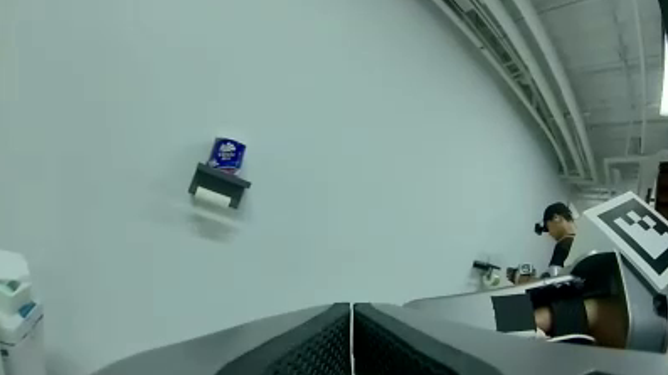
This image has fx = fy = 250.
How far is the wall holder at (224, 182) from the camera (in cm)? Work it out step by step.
True size ≈ 16.8 cm
Edges: (194, 177), (243, 195)
Apparent size = √((243 − 194)² + (195 − 177)²) = 52 px
Distance = focal length × true size / apparent size = 250 × 16.8 / 52 = 80.8 cm
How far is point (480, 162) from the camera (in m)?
1.65
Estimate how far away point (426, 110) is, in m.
1.32
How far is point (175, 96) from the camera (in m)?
0.70
